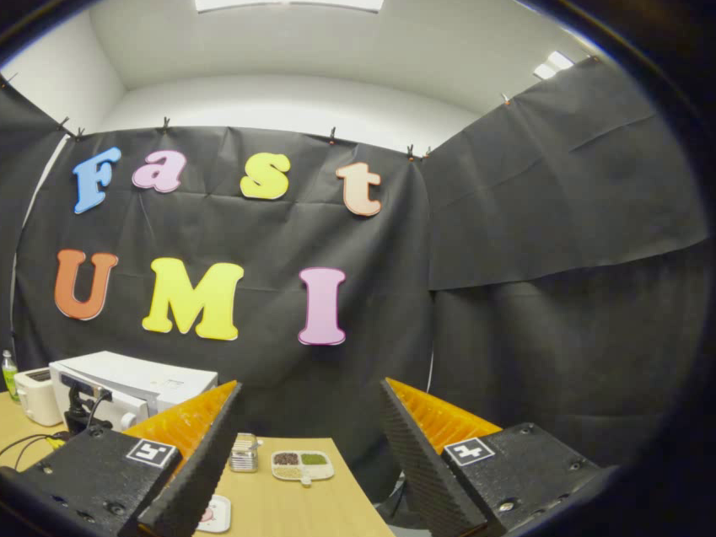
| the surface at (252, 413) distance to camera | 74.3 centimetres |
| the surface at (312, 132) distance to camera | 110.9 centimetres |
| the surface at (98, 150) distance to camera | 67.1 centimetres |
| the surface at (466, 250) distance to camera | 92.4 centimetres |
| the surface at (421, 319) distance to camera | 103.6 centimetres |
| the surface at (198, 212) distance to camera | 84.3 centimetres |
